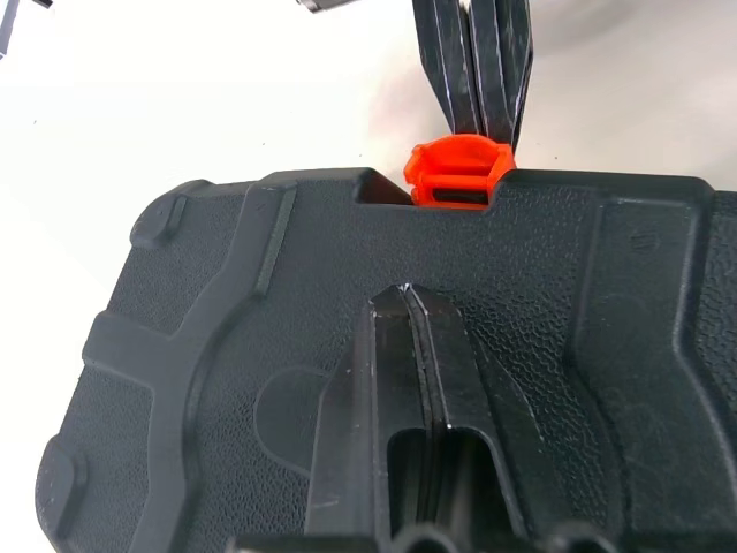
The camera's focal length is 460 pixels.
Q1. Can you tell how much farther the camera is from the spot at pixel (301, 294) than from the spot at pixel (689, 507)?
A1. About 1.8 inches.

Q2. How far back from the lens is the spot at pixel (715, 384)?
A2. About 3.1 inches.

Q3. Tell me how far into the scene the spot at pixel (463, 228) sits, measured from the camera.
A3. About 4.2 inches.

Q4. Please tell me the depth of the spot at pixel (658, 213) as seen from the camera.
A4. About 3.6 inches.

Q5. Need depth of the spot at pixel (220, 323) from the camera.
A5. About 5.2 inches.

